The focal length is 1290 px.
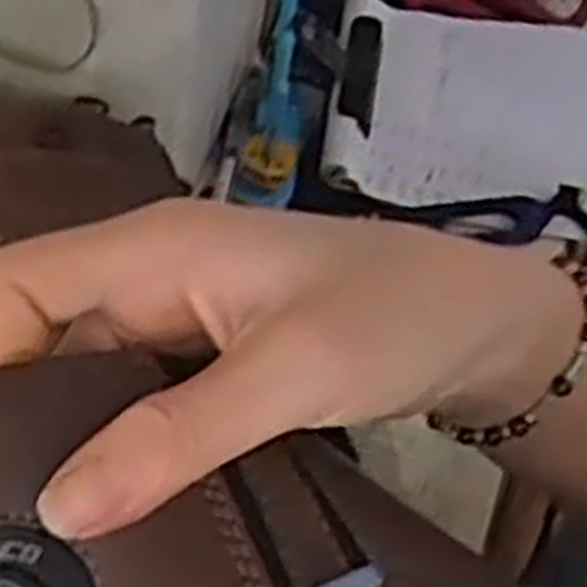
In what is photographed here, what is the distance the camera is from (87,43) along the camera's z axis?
0.42 metres

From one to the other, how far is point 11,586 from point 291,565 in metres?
0.06

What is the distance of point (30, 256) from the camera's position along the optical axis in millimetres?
266

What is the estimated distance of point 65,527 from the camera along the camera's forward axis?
24.7 centimetres

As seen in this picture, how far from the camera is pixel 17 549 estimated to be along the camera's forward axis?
0.25 metres

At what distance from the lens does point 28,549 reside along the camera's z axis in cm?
25.3

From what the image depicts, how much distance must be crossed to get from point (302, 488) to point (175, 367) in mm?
38

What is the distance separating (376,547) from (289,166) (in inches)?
10.53

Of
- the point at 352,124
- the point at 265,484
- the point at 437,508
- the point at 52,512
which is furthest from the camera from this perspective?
the point at 352,124

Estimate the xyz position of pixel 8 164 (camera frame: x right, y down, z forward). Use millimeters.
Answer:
(-82, -37, 374)

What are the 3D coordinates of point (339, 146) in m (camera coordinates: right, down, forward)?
(0.019, -0.061, 0.545)

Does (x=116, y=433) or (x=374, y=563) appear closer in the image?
(x=116, y=433)

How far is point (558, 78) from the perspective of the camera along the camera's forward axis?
0.56 meters

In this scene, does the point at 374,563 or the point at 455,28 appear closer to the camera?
the point at 374,563

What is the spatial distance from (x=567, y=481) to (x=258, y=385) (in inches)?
5.72

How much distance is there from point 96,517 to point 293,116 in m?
0.34

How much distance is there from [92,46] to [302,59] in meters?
0.15

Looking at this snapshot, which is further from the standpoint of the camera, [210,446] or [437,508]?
[437,508]

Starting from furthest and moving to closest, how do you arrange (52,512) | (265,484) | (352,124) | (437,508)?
(352,124)
(437,508)
(265,484)
(52,512)

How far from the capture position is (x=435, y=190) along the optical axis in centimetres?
54.9

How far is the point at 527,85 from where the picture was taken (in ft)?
1.86

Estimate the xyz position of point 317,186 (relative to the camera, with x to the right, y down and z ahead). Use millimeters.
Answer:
(10, -43, 536)

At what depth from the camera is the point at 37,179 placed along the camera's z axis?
1.243ft
